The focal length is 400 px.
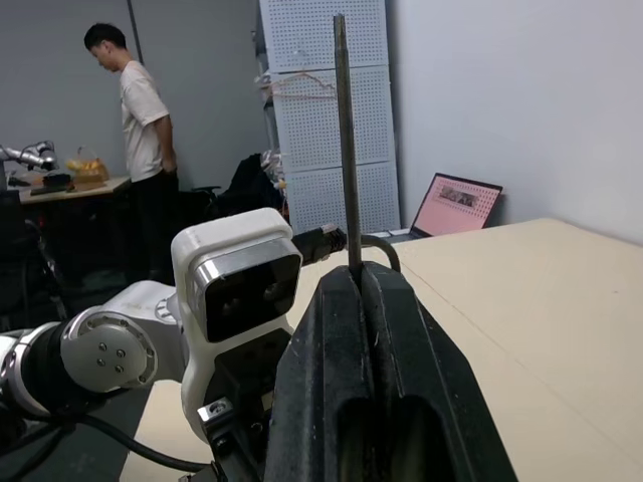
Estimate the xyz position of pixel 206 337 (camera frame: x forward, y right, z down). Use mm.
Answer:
(160, -45, 38)

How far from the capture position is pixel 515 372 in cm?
38.5

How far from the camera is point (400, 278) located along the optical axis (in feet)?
0.270

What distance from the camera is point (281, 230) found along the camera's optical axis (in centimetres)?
16.2

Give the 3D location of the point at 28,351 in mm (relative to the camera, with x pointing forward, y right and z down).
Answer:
(259, -191, 72)

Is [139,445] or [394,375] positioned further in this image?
[139,445]

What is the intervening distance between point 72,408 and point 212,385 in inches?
5.78

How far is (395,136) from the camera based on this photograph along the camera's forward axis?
131.1 cm

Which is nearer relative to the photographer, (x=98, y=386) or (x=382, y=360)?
(x=382, y=360)

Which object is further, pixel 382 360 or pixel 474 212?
pixel 474 212

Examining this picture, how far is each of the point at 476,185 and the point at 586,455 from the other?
74.0 centimetres

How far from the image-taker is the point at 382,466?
63 mm

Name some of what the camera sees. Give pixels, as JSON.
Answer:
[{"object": "person", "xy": [141, 152]}]

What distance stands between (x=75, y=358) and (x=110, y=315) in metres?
0.033

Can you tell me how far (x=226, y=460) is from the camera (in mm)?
153

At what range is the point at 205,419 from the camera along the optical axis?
161 mm

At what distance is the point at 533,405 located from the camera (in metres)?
0.343

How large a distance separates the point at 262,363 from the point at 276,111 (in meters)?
1.144
